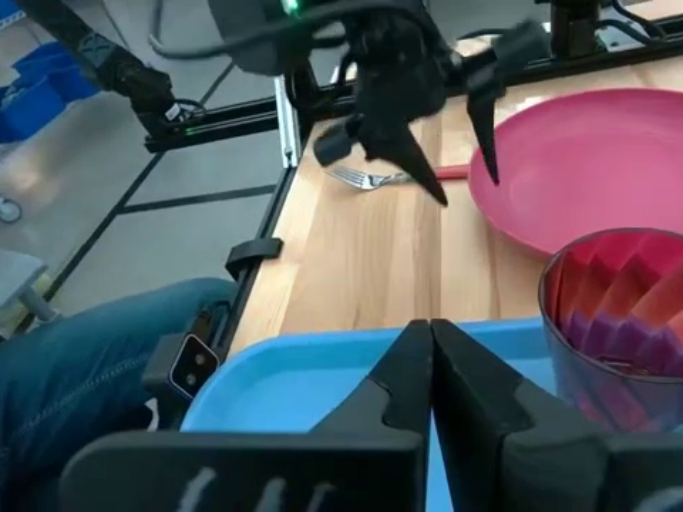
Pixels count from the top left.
Determine if the fork @ <377, 181> is positioned left of the end effector. (yes/no)

Yes

How far sideways must you move the gripper to be aligned with the cup @ <650, 306>?

Right 5.2 inches

how far is the cup @ <650, 306> in front of gripper along the direction its pointing

4.8 inches

How much farther forward along the tool axis is the fork @ <377, 181> than the fingertips?

16.5 inches

